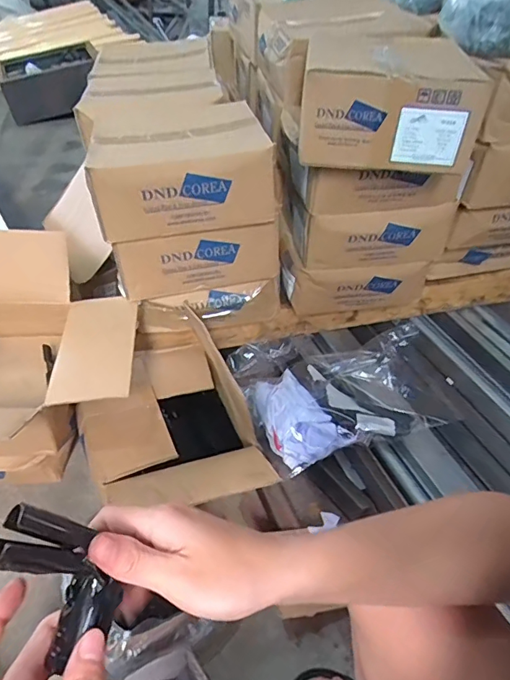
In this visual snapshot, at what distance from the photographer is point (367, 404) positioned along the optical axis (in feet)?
3.288

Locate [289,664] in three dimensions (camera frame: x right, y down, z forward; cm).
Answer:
(5.3, 50.3, 73.5)

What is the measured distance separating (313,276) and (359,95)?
14.75 inches

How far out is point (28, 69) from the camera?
2.282m

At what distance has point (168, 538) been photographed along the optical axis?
0.995 feet

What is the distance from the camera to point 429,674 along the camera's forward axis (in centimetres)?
39.7

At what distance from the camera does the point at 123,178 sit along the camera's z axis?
76.9 centimetres

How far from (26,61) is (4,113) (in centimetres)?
27.6

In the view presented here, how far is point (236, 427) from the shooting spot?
3.154ft

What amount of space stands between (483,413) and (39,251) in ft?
3.217

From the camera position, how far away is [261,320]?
1.111 m

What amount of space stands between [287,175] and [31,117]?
5.707 feet

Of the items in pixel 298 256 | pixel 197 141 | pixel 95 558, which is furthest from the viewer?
pixel 298 256

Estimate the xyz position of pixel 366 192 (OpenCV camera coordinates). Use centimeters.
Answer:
(20.4, -27.0, 90.3)

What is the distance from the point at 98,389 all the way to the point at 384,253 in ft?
2.074

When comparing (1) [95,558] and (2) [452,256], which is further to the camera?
(2) [452,256]

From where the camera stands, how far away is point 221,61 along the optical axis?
145.2 cm

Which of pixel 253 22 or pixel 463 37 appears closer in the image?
pixel 463 37

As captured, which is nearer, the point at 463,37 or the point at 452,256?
the point at 463,37

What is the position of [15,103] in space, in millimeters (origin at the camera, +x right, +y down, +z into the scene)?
(-1095, -1079, 2232)

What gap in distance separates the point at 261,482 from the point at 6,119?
226.2 cm

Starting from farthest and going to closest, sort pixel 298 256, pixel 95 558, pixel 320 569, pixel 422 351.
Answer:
pixel 422 351 > pixel 298 256 > pixel 320 569 > pixel 95 558

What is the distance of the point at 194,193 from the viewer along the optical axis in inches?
32.17
